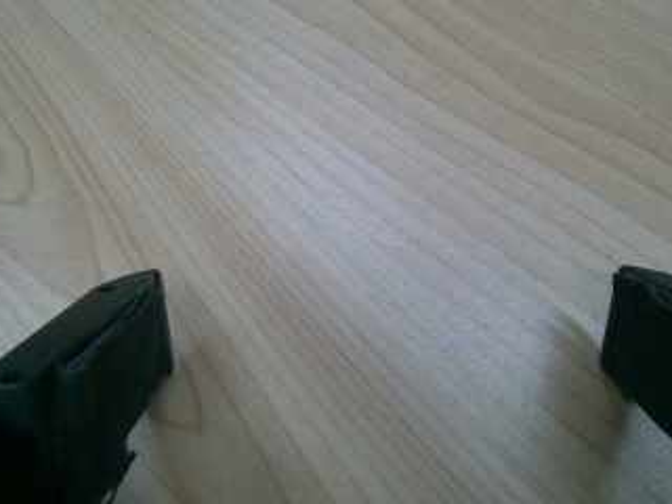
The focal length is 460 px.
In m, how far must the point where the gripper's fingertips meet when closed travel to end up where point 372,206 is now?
0.020

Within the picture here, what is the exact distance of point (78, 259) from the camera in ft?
0.358

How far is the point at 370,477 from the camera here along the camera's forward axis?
3.44 inches

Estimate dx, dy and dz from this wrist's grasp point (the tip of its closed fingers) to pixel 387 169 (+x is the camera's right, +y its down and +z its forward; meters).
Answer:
(0.003, -0.031, 0.009)

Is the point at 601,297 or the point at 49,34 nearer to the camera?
the point at 601,297

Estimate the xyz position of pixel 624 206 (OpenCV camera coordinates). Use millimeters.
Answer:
(74, -12, 115)

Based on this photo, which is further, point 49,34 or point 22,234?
point 49,34

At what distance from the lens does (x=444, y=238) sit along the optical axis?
111 millimetres

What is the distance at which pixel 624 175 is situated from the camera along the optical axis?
119mm

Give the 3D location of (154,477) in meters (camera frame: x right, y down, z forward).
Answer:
(-0.035, 0.044, 0.088)

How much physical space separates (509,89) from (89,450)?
13.4cm

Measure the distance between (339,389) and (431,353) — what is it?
21 mm

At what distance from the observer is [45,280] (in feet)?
0.350

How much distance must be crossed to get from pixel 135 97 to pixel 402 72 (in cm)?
7.9

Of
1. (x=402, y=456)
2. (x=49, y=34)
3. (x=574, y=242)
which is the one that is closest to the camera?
(x=402, y=456)

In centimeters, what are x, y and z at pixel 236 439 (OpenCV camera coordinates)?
(-2.0, 3.8, 9.1)

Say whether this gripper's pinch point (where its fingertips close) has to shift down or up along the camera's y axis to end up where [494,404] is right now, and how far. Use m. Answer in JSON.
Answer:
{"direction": "down", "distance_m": 0.023}

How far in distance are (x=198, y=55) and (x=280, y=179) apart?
0.055 metres

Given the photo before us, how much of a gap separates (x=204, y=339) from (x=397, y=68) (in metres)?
0.096

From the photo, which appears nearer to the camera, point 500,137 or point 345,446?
point 345,446

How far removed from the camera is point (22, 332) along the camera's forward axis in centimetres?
10.1

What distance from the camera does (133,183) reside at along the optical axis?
0.119m

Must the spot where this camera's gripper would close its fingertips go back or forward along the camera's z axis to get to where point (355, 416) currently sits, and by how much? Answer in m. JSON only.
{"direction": "back", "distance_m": 0.020}

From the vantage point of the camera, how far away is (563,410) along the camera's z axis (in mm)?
93

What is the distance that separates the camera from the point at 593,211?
0.375 feet

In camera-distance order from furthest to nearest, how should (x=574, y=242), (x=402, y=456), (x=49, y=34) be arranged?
(x=49, y=34)
(x=574, y=242)
(x=402, y=456)
